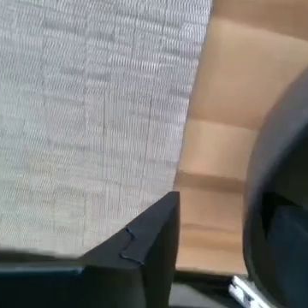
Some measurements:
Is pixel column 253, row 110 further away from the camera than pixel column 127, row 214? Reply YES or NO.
NO.
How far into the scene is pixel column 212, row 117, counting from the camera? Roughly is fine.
6 inches.
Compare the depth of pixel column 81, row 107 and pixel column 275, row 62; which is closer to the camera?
Pixel column 275, row 62.
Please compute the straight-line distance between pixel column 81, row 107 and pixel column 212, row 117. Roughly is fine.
3 inches.
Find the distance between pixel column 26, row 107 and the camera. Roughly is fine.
6 inches.
